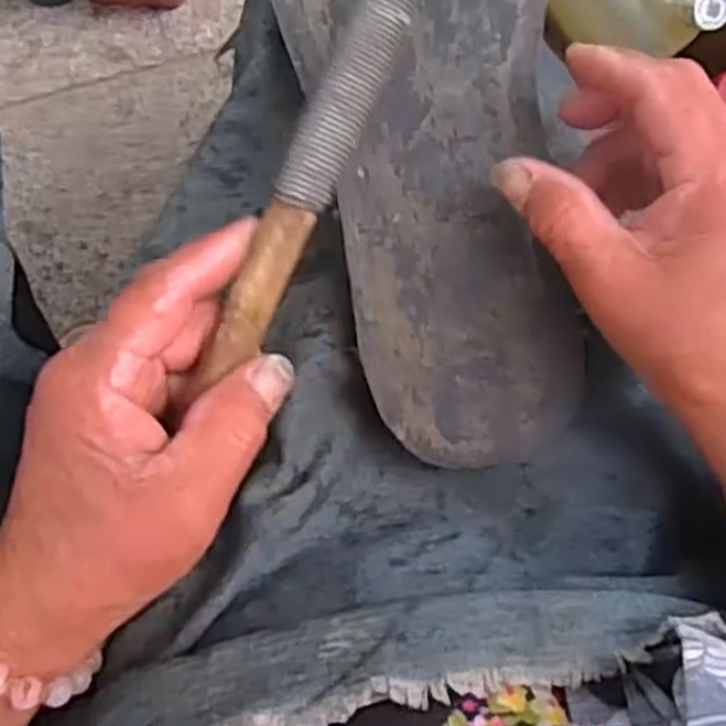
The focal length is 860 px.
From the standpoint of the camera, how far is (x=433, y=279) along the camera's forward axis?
32.4 cm

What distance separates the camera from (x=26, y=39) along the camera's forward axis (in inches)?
27.52

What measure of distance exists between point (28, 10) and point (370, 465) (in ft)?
1.825

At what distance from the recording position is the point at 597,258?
0.892 feet

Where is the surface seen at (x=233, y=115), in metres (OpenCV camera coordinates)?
(-0.052, -0.102, 0.340)

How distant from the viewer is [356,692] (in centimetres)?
25.2

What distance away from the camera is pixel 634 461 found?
1.054ft

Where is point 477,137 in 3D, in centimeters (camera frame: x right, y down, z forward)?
(4.5, -8.9, 32.0)

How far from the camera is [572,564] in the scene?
0.322m

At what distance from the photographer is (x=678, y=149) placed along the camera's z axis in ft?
0.844

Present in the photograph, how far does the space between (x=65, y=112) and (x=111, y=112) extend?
3.7cm

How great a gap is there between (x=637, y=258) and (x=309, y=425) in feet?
0.447

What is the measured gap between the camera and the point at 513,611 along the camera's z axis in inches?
10.89

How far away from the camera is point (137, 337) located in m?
0.263

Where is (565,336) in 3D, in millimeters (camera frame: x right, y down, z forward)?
(77, -12, 322)

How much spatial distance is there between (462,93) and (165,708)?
0.740ft

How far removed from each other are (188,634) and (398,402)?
101mm
